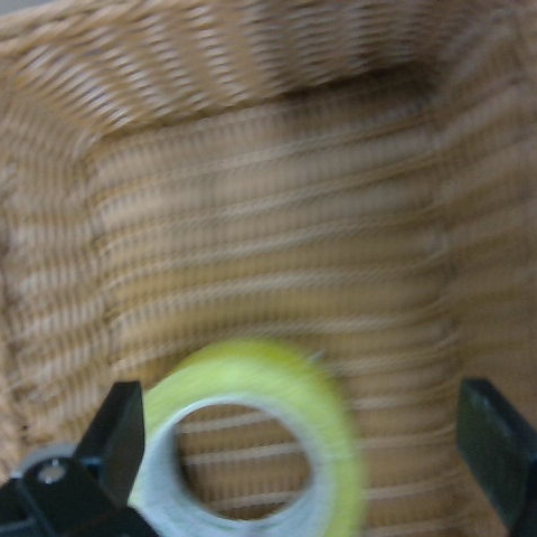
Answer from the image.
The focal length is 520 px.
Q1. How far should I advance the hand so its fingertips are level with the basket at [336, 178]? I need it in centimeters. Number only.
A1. 11.3

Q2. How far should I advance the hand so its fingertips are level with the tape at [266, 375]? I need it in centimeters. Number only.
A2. 6.1

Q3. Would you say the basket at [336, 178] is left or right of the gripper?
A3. right

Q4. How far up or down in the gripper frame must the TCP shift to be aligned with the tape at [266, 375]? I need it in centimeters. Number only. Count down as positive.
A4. 2.0

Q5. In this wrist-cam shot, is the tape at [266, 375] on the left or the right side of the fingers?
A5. left

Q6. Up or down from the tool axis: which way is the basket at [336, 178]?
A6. up

